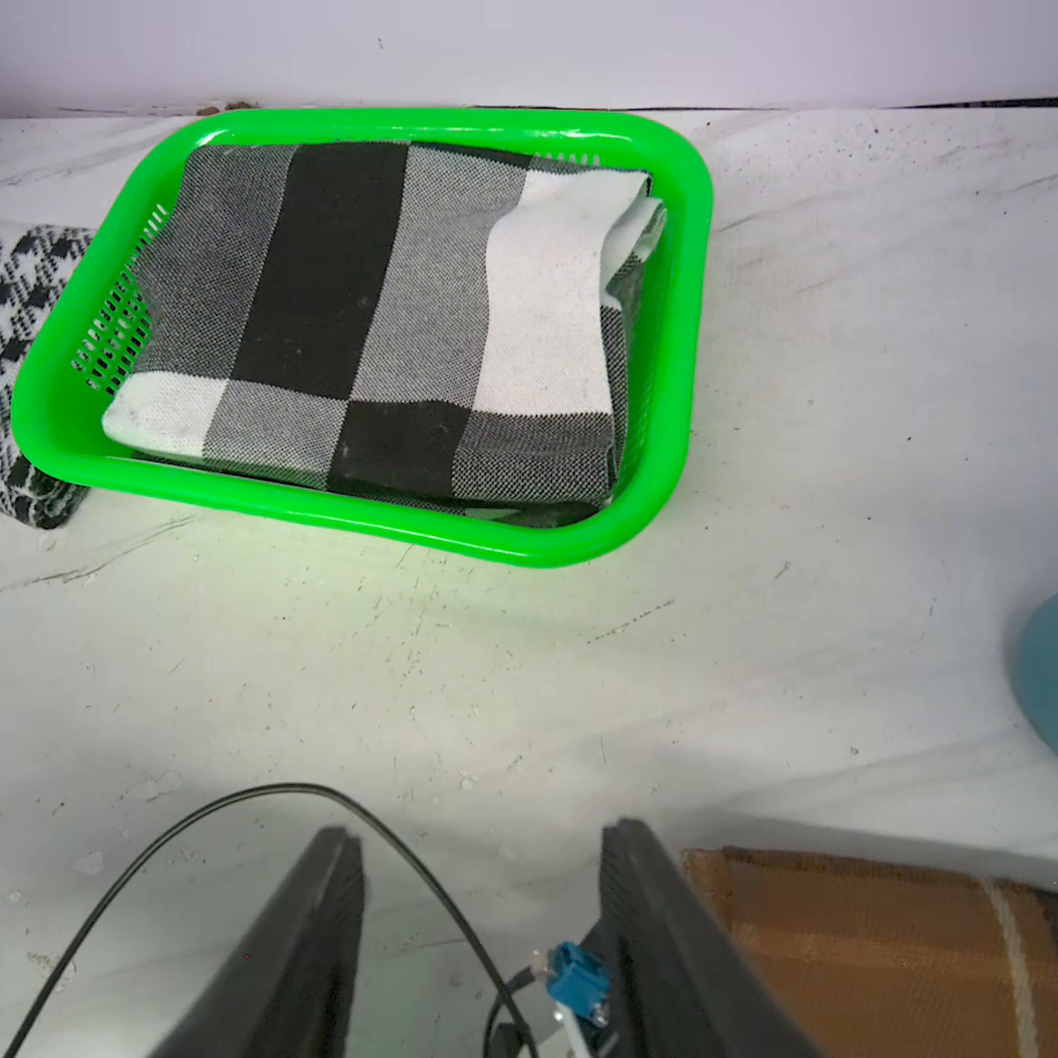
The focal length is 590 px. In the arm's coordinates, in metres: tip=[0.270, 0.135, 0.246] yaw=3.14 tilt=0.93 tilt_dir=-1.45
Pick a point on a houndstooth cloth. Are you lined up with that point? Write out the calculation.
Houndstooth cloth: at (393, 295)
Where the gripper would land, going straight down: (551, 844)
Gap right in the picture ≈ -0.076 m
Gap up in the picture ≈ 0.277 m
Picture right, in the arm's axes = (cos(yaw), sin(yaw)) = (cos(3.14), sin(3.14)) = (-1.000, 0.002)
Picture up, in the arm's axes = (-sin(yaw), cos(yaw)) = (-0.002, -1.000)
Move = gap right * picture right + gap up * picture up = -0.076 * (-1.000, 0.002) + 0.277 * (-0.002, -1.000) = (0.075, -0.277) m
Target = tip + move = (0.270, 0.135) + (0.075, -0.277) = (0.345, -0.142) m
Length of the move = sqrt(0.075^2 + (-0.277)^2) = 0.287 m
Lined up (within 0.02 m)? 0.287 >= 0.02, so no
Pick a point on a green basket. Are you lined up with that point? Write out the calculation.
Green basket: at (93, 336)
Where the gripper would land, going straight down: (551, 844)
Gap right in the picture ≈ -0.271 m
Gap up in the picture ≈ 0.269 m
Picture right, in the arm's axes = (cos(yaw), sin(yaw)) = (cos(3.14), sin(3.14)) = (-1.000, 0.002)
Picture up, in the arm's axes = (-sin(yaw), cos(yaw)) = (-0.002, -1.000)
Move = gap right * picture right + gap up * picture up = -0.271 * (-1.000, 0.002) + 0.269 * (-0.002, -1.000) = (0.270, -0.270) m
Target = tip + move = (0.270, 0.135) + (0.270, -0.270) = (0.540, -0.135) m
Length of the move = sqrt(0.270^2 + (-0.270)^2) = 0.382 m
Lined up (within 0.02 m)? 0.382 >= 0.02, so no
